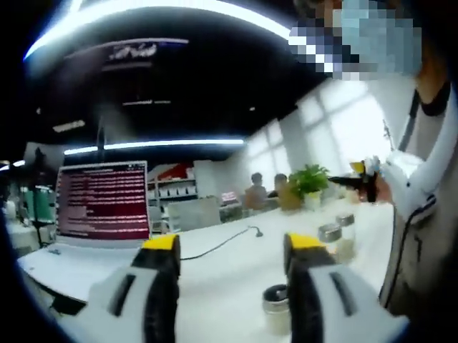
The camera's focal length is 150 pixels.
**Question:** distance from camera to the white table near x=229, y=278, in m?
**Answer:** 0.329

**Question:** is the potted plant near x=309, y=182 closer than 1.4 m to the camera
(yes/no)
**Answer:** yes

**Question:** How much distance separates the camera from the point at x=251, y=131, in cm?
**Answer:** 448.0

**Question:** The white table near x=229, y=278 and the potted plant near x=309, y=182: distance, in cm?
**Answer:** 98.7

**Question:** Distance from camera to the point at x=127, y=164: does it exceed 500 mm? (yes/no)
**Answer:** no

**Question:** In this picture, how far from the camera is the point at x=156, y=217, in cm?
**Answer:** 334.0

